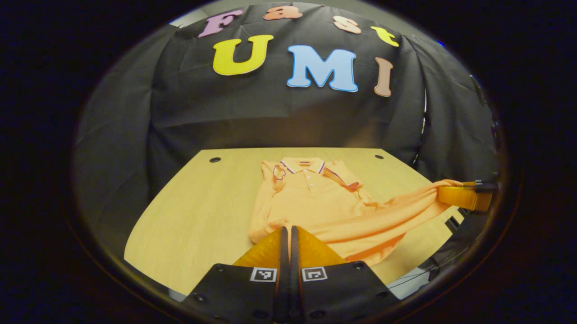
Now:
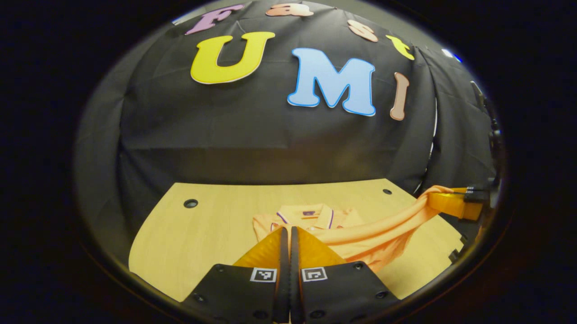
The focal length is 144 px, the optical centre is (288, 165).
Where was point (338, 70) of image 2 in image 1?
[324, 59]
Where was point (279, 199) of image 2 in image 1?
[283, 155]
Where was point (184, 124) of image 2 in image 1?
[210, 104]
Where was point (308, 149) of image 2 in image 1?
[305, 118]
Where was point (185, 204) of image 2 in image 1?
[211, 159]
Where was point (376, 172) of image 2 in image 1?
[370, 141]
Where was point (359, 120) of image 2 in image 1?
[346, 96]
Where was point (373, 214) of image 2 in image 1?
[359, 167]
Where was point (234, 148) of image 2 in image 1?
[249, 119]
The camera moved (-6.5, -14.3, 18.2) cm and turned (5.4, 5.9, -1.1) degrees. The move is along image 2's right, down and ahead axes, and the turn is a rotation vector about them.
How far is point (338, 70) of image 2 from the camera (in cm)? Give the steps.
Same point in image 1: (324, 59)
Lens distortion: too large to triangulate
Depth ≈ 48.4 cm
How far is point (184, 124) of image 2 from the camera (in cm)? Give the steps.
Same point in image 1: (210, 104)
Lens distortion: too large to triangulate
Depth ≈ 46.4 cm
